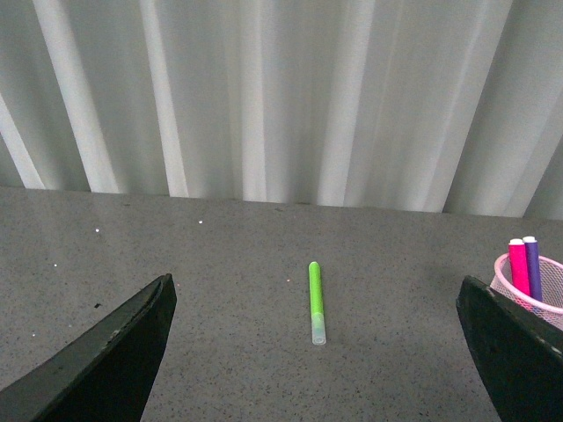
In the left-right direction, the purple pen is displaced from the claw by 271 mm to the right.
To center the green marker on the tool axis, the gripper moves 37 mm to the right and 251 mm down.
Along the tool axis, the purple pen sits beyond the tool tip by 236 mm.
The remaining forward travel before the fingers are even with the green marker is 237 mm.
